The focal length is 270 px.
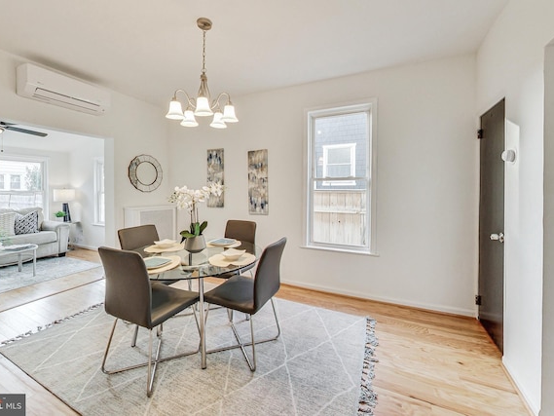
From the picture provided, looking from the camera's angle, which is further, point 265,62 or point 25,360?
point 265,62

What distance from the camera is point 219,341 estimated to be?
218 centimetres

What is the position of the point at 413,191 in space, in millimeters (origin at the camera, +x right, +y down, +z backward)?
(1432, -175, -2845)

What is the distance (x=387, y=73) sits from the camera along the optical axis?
292cm

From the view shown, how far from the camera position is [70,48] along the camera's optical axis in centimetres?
245

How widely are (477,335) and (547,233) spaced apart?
1.36 metres

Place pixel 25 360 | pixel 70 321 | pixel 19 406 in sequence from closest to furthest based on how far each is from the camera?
pixel 19 406 < pixel 25 360 < pixel 70 321

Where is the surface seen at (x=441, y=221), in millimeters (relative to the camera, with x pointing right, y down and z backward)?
(1664, 138, -2746)

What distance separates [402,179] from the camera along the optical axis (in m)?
2.88

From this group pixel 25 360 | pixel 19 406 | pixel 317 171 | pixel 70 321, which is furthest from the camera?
pixel 317 171

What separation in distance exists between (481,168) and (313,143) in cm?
173

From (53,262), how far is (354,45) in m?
5.56

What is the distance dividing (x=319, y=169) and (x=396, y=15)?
5.54 ft

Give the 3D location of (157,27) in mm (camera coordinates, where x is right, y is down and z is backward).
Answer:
(-986, -1480, -2158)

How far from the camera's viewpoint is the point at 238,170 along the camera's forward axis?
379cm

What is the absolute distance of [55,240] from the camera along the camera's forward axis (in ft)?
15.5

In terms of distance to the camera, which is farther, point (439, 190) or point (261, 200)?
point (261, 200)

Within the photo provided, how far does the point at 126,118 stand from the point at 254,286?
11.0ft

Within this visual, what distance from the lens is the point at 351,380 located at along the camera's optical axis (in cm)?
177

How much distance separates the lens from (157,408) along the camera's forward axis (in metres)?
1.50

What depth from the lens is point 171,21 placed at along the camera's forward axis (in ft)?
6.86

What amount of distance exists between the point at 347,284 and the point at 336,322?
29.3 inches

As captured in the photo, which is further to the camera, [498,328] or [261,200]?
[261,200]
